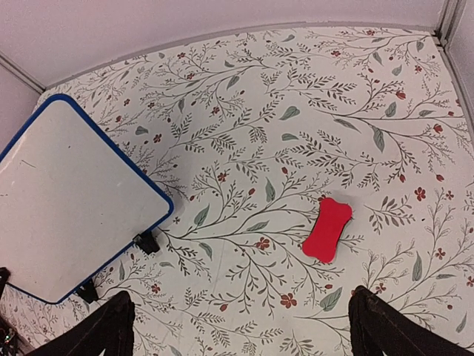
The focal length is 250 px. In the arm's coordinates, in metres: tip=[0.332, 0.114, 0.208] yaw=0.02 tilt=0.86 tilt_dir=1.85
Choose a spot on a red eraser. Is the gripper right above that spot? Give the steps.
Red eraser: pixel (320, 245)
Spot straight below the gripper: (290, 282)
Error right in the picture ≈ 0.037 m
Error up in the picture ≈ 0.039 m
Picture right, in the arm's axes = (cos(yaw), sin(yaw)) = (cos(0.02), sin(0.02)) = (1.000, 0.020)
Picture up, in the arm's axes = (-sin(yaw), cos(yaw)) = (-0.020, 1.000)
Move = error right × picture right + error up × picture up = 0.037 × (1.000, 0.020) + 0.039 × (-0.020, 1.000) = (0.036, 0.040) m
Target = tip + move = (0.332, 0.114) + (0.036, 0.040) = (0.368, 0.154) m
Distance to move = √(0.036² + 0.040²) = 0.054 m
Lined up (within 0.02 m)? 0.054 ≥ 0.02, so no
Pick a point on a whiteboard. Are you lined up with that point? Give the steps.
Whiteboard: pixel (76, 200)
Spot straight below the gripper: (290, 282)
Error right in the picture ≈ -0.221 m
Error up in the picture ≈ 0.085 m
Picture right, in the arm's axes = (cos(yaw), sin(yaw)) = (cos(0.02), sin(0.02)) = (1.000, 0.020)
Picture up, in the arm's axes = (-sin(yaw), cos(yaw)) = (-0.020, 1.000)
Move = error right × picture right + error up × picture up = -0.221 × (1.000, 0.020) + 0.085 × (-0.020, 1.000) = (-0.223, 0.081) m
Target = tip + move = (0.332, 0.114) + (-0.223, 0.081) = (0.109, 0.195) m
Distance to move = √((-0.223)² + 0.081²) = 0.237 m
Lined up (within 0.02 m)? 0.237 ≥ 0.02, so no
